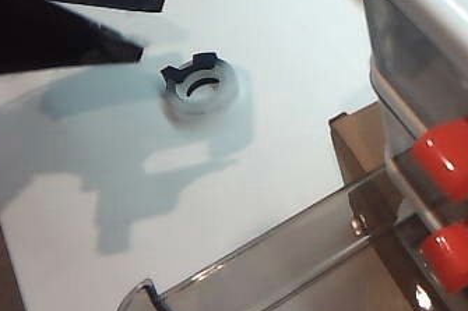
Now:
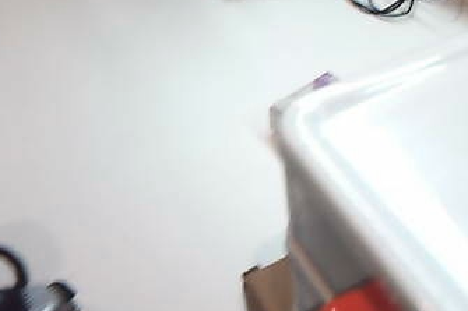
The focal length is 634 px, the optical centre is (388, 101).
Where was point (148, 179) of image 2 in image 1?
[229, 36]
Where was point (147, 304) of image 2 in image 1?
[239, 158]
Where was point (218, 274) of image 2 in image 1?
[307, 127]
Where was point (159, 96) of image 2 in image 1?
out of view
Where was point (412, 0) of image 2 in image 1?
out of view
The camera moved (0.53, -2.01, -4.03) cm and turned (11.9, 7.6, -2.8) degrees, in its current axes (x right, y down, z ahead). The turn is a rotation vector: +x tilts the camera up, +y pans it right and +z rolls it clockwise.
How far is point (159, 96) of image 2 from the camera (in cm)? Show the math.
In image 1: out of view, so can't triangulate
Depth by eye ≈ 59.3 cm
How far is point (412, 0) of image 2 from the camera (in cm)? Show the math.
In image 1: out of view, so can't triangulate
Depth by eye ≈ 74.7 cm
